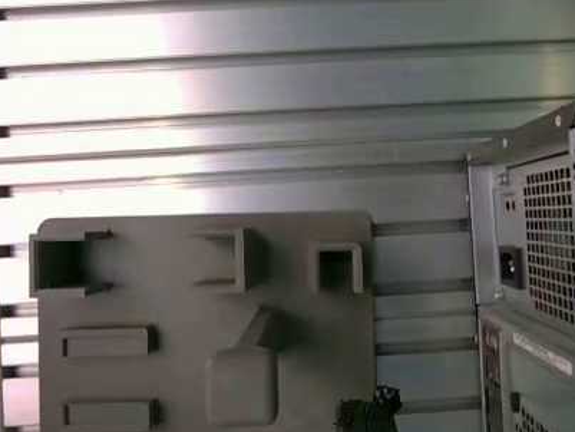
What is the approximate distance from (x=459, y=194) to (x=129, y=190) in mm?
219

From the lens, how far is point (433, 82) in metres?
0.374

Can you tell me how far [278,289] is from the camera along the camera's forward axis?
37.3 cm

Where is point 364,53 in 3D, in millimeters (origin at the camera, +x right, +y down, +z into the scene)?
(52, -109, 377)

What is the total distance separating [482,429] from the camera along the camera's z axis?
37.2 centimetres

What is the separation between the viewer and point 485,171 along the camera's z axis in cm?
36.1

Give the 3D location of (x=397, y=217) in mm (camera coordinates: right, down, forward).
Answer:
(74, 1, 375)

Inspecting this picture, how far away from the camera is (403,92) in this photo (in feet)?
1.231

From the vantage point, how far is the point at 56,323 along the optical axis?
14.97 inches

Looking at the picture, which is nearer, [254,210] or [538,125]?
[538,125]

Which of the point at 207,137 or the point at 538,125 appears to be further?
the point at 207,137

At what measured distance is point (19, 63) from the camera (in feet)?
1.280

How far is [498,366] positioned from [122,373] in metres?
0.236

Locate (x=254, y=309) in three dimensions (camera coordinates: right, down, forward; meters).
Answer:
(-0.021, 0.060, 0.373)

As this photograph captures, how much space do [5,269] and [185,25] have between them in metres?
0.202

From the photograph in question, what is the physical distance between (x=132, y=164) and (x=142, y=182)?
1.4 cm

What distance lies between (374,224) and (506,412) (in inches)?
5.49

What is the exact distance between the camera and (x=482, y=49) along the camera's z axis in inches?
14.68

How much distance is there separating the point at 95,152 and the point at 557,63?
317mm

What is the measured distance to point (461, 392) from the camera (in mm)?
374
